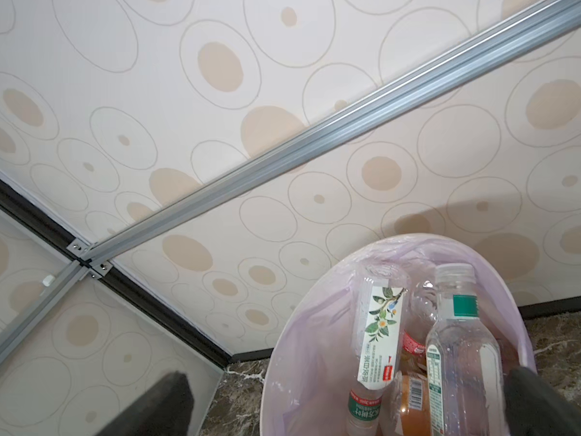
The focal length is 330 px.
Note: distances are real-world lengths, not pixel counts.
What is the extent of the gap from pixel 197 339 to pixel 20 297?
1.228 ft

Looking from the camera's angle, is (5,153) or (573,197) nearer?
(573,197)

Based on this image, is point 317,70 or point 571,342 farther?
point 571,342

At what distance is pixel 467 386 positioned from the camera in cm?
27.8

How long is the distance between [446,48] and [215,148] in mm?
345

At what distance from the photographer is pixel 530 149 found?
360mm

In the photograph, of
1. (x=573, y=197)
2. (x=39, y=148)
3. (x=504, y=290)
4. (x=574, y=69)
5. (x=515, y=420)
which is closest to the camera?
(x=515, y=420)

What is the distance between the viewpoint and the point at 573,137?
33.3 cm

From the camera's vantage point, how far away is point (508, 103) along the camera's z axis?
13.20 inches

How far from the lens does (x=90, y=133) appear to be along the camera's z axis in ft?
1.863

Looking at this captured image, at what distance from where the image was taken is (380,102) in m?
0.354

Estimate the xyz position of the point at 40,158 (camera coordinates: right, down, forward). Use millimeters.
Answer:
(-420, -99, 646)

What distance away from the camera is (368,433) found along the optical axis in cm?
40.0

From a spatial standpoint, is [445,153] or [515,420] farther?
[445,153]

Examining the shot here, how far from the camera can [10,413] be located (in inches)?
26.35

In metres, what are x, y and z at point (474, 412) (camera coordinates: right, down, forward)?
(0.163, 0.160, 0.270)

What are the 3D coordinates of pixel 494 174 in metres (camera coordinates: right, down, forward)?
(0.277, -0.055, 0.398)

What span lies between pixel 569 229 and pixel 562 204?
0.047m

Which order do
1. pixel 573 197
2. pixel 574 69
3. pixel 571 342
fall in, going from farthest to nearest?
1. pixel 571 342
2. pixel 573 197
3. pixel 574 69

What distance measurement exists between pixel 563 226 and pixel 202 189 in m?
0.549

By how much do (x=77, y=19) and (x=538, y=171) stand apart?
61.0cm

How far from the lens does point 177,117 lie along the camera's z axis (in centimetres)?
49.5

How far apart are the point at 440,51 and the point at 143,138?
0.444 m
